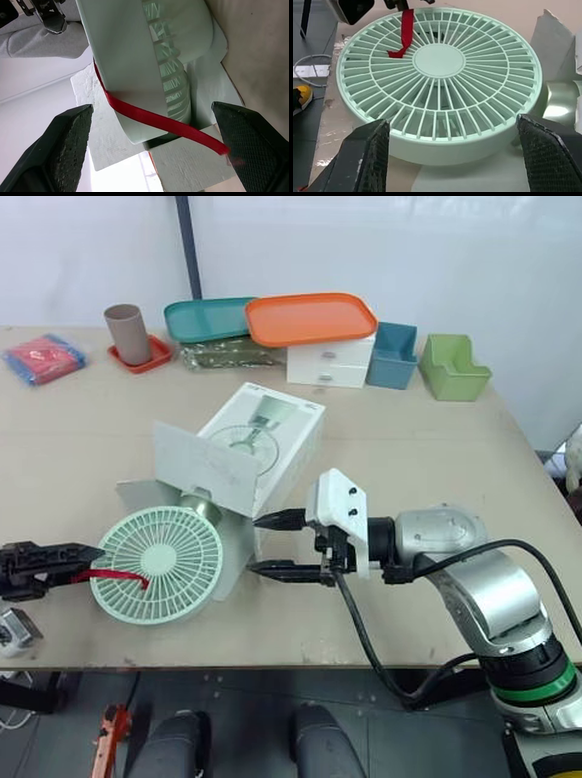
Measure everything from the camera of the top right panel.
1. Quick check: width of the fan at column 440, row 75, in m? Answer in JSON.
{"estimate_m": 0.133}
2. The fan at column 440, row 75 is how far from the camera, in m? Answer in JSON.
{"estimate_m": 0.207}
